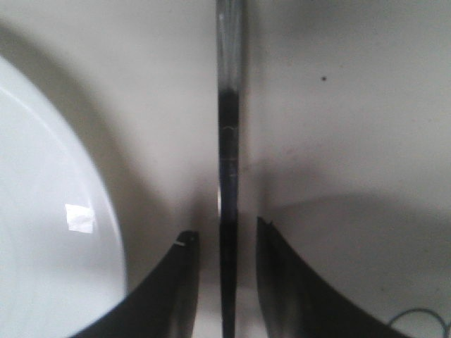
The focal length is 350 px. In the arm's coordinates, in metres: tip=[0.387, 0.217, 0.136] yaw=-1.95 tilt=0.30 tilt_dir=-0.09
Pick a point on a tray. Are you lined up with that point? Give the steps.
Tray: at (49, 211)
Where the gripper would land: (234, 246)
Error right in the picture ≈ -0.065 m
Error up in the picture ≈ 0.014 m
Picture right, in the arm's axes = (cos(yaw), sin(yaw)) = (cos(-1.95), sin(-1.95)) = (-0.370, -0.929)
Picture up, in the arm's axes = (-sin(yaw), cos(yaw)) = (0.929, -0.370)
Move = error right × picture right + error up × picture up = -0.065 × (-0.370, -0.929) + 0.014 × (0.929, -0.370) = (0.037, 0.055) m
Target = tip + move = (0.387, 0.217) + (0.037, 0.055) = (0.424, 0.272) m
Length of the move = √(0.037² + 0.055²) = 0.066 m
Lined up (within 0.02 m)? 0.066 ≥ 0.02, so no
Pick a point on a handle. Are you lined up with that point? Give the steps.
Handle: at (229, 141)
Where the gripper would land: (234, 246)
Error right in the picture ≈ -0.001 m
Error up in the picture ≈ 0.038 m
Picture right, in the arm's axes = (cos(yaw), sin(yaw)) = (cos(-1.95), sin(-1.95)) = (-0.370, -0.929)
Picture up, in the arm's axes = (-sin(yaw), cos(yaw)) = (0.929, -0.370)
Move = error right × picture right + error up × picture up = -0.001 × (-0.370, -0.929) + 0.038 × (0.929, -0.370) = (0.036, -0.013) m
Target = tip + move = (0.387, 0.217) + (0.036, -0.013) = (0.423, 0.204) m
Length of the move = √(0.036² + (-0.013)²) = 0.038 m
Lined up (within 0.02 m)? 0.038 ≥ 0.02, so no
